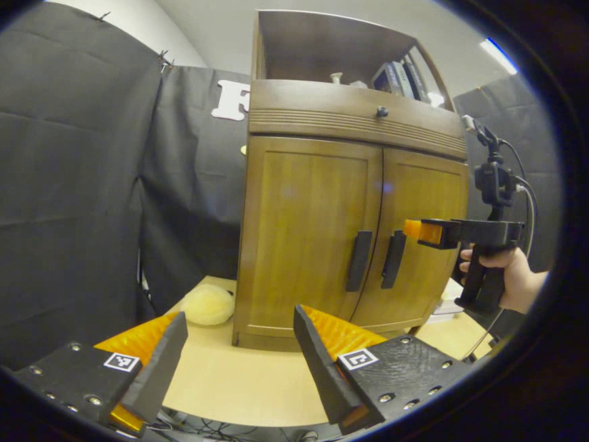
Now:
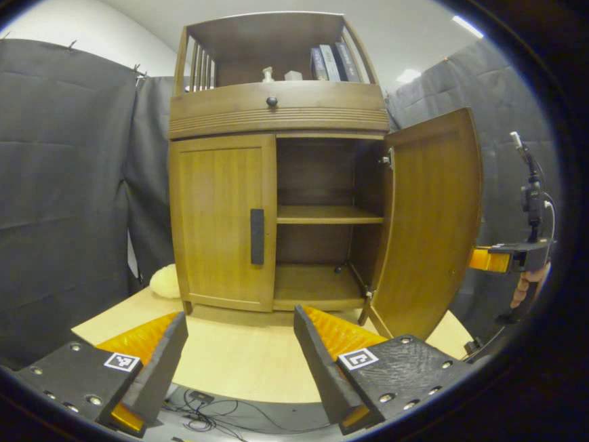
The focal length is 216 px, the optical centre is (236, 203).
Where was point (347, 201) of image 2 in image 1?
hidden
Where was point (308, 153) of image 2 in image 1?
hidden
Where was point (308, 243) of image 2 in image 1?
hidden
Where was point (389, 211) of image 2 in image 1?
hidden
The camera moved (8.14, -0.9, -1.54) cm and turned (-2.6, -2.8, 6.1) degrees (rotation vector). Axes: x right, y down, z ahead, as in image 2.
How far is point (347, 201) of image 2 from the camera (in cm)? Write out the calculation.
In image 1: hidden, so can't triangulate
Estimated depth ≈ 77.4 cm
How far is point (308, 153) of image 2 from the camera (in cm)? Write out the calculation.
In image 1: hidden, so can't triangulate
Estimated depth ≈ 78.3 cm
